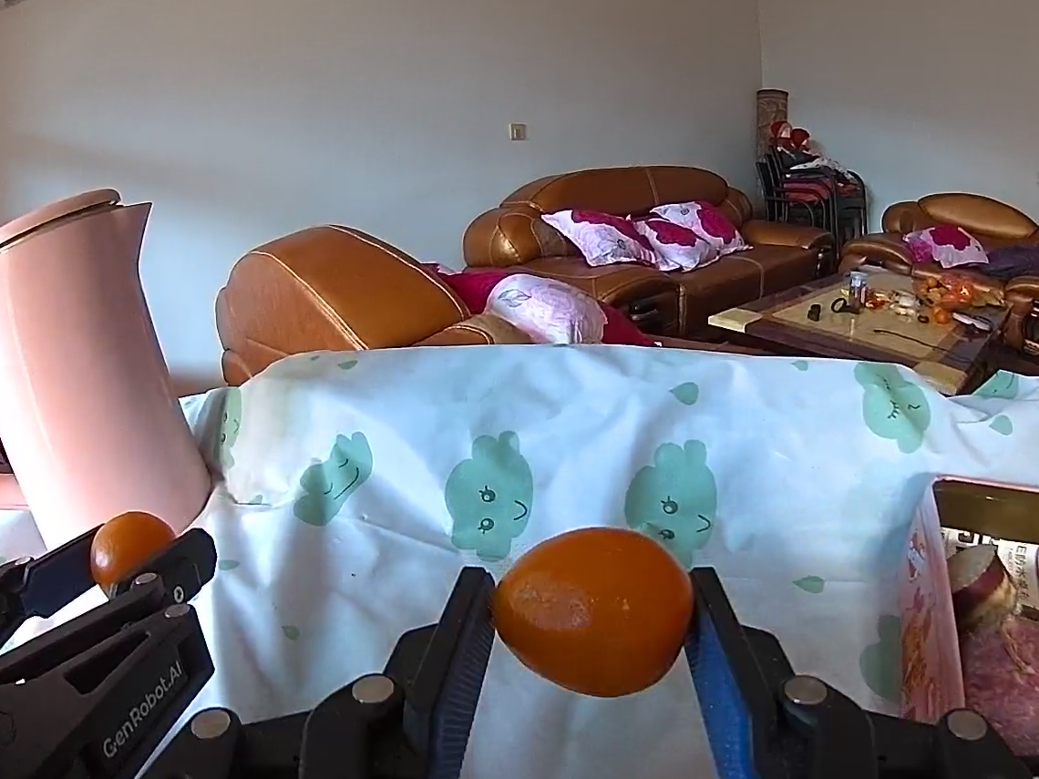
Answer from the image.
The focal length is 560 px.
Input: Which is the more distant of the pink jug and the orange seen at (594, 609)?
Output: the pink jug
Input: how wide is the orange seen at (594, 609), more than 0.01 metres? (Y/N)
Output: Y
